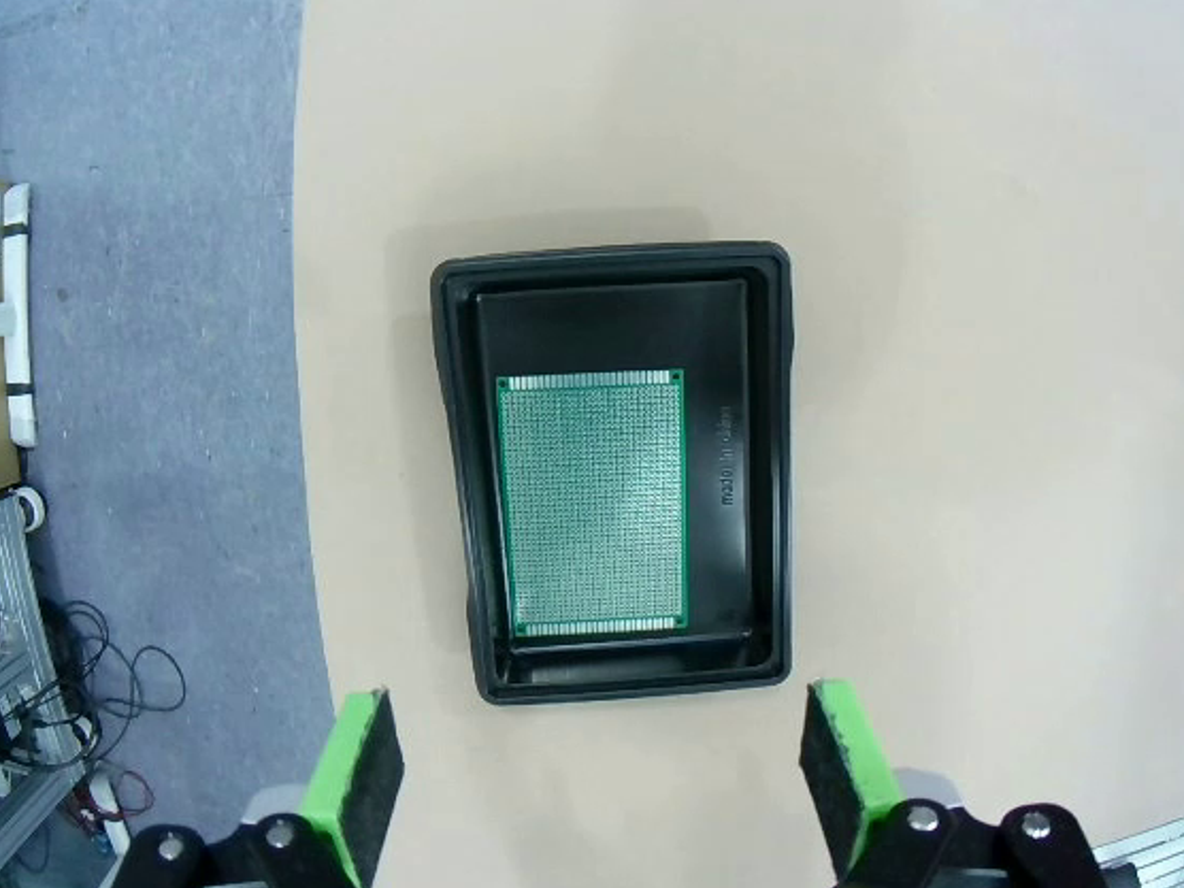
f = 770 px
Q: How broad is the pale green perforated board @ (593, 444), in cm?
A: I'd estimate 7.8cm.
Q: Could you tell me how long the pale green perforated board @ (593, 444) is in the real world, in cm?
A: I make the pale green perforated board @ (593, 444) about 11.6cm.
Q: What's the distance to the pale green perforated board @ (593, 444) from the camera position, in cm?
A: 32.5cm.
